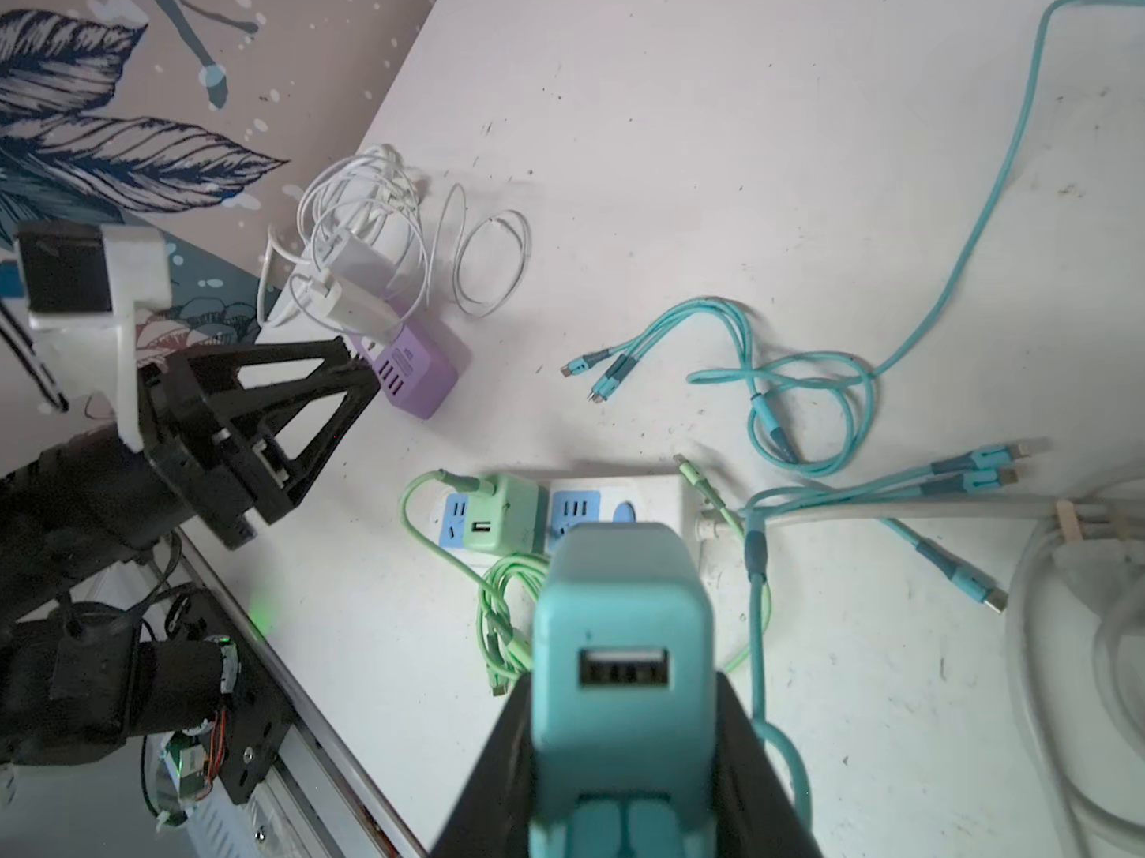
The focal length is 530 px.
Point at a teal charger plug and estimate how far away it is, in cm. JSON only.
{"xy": [621, 706], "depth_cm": 7.3}
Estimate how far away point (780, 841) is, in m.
0.061
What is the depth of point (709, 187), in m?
0.385
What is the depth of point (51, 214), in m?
0.527
